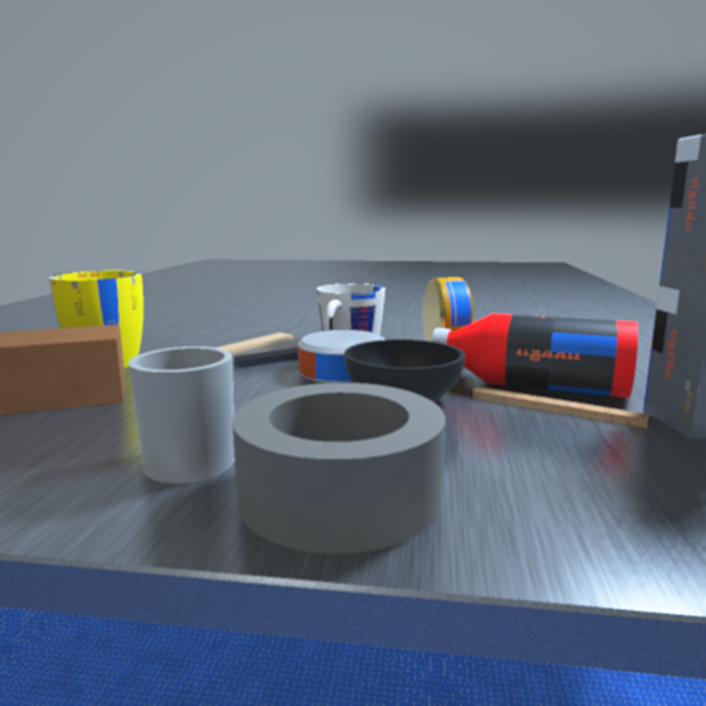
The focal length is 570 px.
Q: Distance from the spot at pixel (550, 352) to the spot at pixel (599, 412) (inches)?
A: about 2.6 in
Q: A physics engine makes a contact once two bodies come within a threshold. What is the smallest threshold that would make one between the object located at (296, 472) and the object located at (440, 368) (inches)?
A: about 2.4 in
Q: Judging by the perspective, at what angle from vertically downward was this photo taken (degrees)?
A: about 76 degrees
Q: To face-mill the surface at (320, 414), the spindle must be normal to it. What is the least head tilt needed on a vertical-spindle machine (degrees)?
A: about 90 degrees
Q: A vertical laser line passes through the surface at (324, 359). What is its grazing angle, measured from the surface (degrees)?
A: about 1 degree
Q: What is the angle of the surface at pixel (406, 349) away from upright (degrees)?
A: about 10 degrees
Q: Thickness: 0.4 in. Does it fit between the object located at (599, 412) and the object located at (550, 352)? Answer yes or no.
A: yes
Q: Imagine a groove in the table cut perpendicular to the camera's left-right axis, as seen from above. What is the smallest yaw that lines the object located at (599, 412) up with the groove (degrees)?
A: about 59 degrees
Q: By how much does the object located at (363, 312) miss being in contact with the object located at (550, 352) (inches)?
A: about 4.0 in
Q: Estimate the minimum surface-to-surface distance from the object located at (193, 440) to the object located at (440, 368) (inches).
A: about 4.3 in
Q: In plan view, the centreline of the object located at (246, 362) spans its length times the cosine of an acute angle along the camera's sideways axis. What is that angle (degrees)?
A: about 32 degrees
